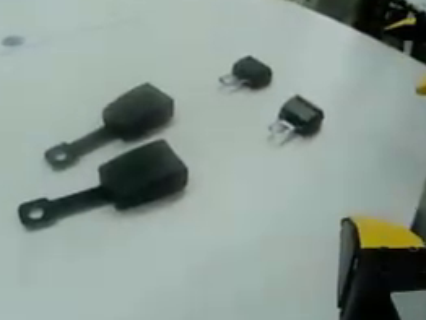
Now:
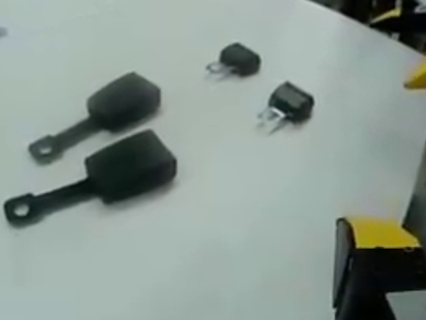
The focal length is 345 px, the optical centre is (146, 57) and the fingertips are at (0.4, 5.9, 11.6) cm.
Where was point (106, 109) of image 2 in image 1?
[120, 119]
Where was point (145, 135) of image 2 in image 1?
[158, 145]
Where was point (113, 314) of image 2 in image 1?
[120, 315]
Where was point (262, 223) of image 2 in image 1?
[269, 231]
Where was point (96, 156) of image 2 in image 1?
[110, 164]
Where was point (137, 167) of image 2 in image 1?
[150, 175]
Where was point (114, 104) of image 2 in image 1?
[128, 114]
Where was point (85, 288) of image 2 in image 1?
[94, 289]
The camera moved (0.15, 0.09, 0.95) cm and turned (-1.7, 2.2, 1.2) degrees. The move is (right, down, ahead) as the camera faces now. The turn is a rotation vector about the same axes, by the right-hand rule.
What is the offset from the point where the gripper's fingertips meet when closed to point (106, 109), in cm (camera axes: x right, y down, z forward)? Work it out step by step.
Same point in image 1: (120, 119)
Lens distortion: small
With the camera's turn undone = (120, 119) rotated by (1.7, -2.2, -1.2) degrees = (108, 109)
Shift in x = 108 - 106 = 2 px, too small to triangulate
Depth: about 35.9 cm
Right of the camera = (x - centre x) * depth / focal length = (106 - 146) * 35.9 / 345 = -4.2 cm
Down from the camera = (y - centre y) * depth / focal length = (109 - 57) * 35.9 / 345 = 5.4 cm
Offset = (right, down, depth) - fingertips = (-4.2, 5.4, 35.9) - (0.4, 5.9, 11.6) = (-4.6, -0.5, 24.3) cm
Would closing now pinch that exact spot? no
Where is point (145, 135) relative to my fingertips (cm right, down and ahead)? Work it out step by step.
Same point in image 1: (158, 145)
Lens distortion: small
With the camera's turn undone = (158, 145) rotated by (1.7, -2.2, -1.2) degrees = (146, 134)
Shift in x = 146 - 145 = 1 px, too small to triangulate
Depth: about 32.0 cm
Right of the camera: about -0.1 cm
Down from the camera: about 7.4 cm
Offset = (right, down, depth) - fingertips = (-0.1, 7.4, 32.0) - (0.4, 5.9, 11.6) = (-0.5, 1.5, 20.4) cm
Would closing now pinch that exact spot? no
